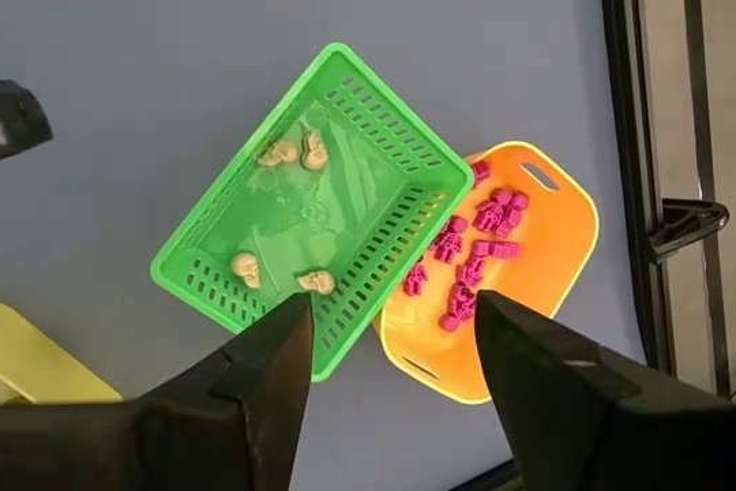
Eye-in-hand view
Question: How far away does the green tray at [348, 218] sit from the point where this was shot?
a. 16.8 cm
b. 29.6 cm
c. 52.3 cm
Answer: b

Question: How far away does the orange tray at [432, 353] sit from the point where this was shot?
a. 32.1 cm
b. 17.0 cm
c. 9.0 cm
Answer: a

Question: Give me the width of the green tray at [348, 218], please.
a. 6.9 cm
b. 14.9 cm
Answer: b

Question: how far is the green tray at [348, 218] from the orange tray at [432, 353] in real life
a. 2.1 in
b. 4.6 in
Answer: b

